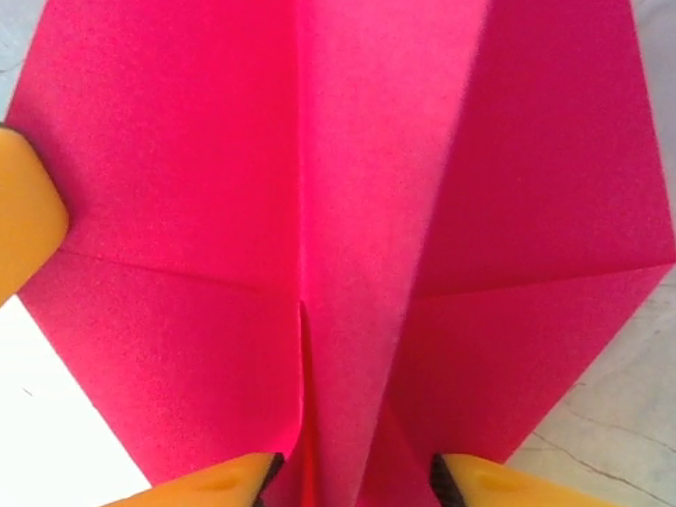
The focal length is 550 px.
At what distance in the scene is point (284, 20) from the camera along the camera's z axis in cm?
7.9

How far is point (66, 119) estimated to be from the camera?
0.269ft

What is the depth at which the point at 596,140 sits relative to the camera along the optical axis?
2.94 inches

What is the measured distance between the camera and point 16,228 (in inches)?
2.68

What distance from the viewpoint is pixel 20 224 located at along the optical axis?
0.225 ft

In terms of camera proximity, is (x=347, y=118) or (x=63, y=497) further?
(x=63, y=497)

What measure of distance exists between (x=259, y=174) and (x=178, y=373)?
0.120 ft

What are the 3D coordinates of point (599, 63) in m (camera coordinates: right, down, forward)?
(0.035, -0.025, 0.072)

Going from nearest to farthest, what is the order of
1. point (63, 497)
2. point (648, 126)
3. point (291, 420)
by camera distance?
point (648, 126) < point (291, 420) < point (63, 497)

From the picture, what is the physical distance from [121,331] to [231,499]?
0.034 meters

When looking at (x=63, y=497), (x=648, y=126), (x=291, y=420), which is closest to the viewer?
(x=648, y=126)

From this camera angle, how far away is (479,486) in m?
0.075

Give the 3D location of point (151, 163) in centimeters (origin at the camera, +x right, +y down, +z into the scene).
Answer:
(-2.8, -1.4, 8.4)

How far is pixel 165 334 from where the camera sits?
3.57 inches

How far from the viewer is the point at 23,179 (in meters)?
0.069

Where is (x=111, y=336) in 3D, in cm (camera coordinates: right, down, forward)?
(-3.7, 1.4, 9.1)

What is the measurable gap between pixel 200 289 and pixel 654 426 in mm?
74

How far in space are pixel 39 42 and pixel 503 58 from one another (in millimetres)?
64

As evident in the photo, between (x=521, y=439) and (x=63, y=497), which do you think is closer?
(x=521, y=439)

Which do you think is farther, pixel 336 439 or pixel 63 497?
pixel 63 497

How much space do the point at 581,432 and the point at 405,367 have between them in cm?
3.1

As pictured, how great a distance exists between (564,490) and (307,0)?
0.077 meters

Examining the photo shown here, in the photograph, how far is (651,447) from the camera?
0.268 ft
